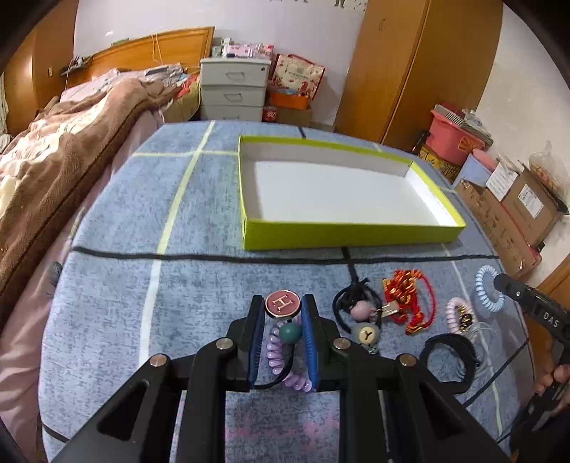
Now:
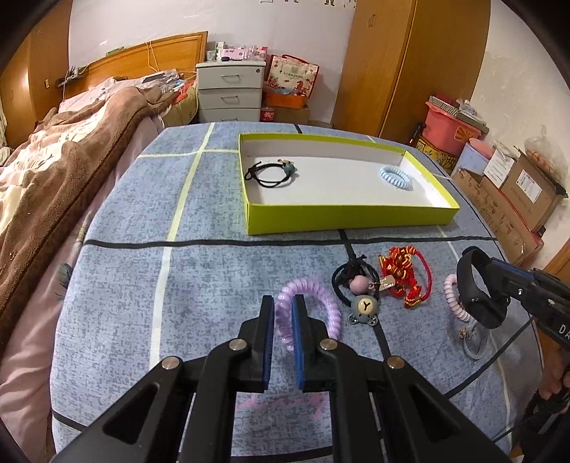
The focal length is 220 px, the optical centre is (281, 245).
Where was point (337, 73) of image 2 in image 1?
[342, 76]
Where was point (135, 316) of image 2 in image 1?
[122, 336]
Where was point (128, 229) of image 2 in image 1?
[116, 236]
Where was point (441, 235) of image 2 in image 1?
[445, 254]
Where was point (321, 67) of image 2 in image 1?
[327, 69]
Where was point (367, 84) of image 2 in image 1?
[372, 89]
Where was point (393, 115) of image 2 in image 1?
[397, 121]
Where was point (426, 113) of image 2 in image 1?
[431, 121]
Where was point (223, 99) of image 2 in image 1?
[226, 96]
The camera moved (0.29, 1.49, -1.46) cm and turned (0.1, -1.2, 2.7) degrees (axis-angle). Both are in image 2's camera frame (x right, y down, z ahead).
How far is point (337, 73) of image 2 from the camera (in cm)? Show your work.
Match in image 1: (342, 76)
Lens distortion: too large to triangulate
Estimated depth ≈ 130.9 cm
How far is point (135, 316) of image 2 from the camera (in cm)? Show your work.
Match in image 1: (122, 336)
Lens distortion: too large to triangulate
Estimated depth ≈ 12.5 cm
